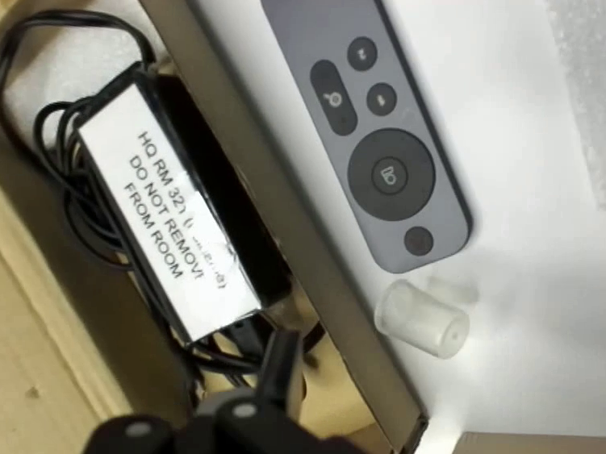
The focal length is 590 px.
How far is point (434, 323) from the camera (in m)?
0.27
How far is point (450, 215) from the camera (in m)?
0.25
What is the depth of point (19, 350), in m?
0.30
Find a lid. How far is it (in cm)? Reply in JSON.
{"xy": [421, 318], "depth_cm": 27.1}
